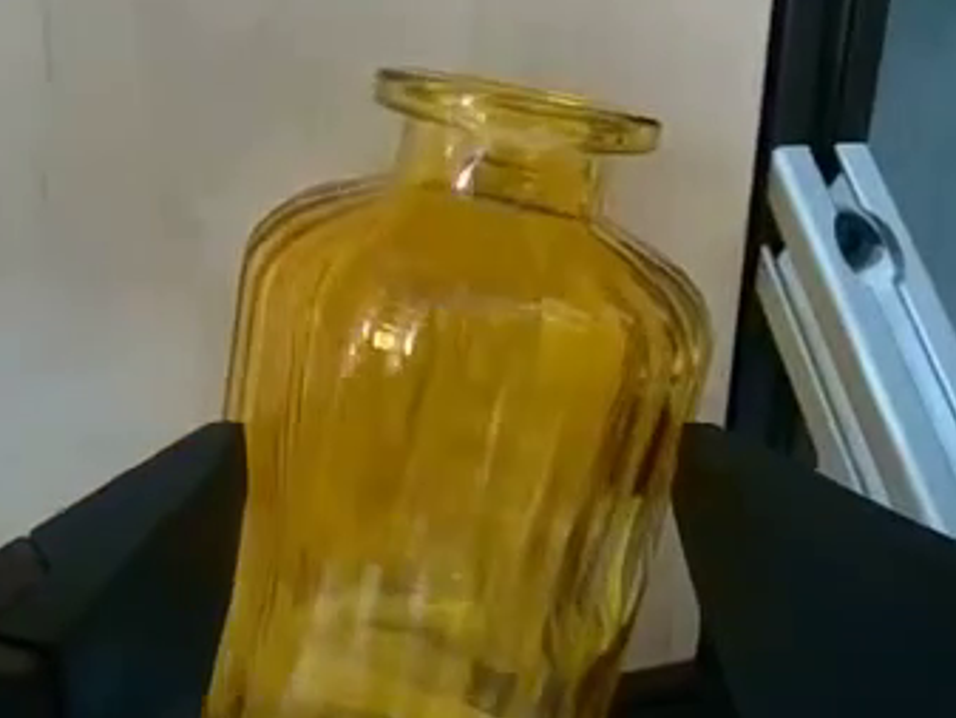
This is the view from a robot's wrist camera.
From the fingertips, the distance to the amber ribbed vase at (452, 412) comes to 1.5 cm.
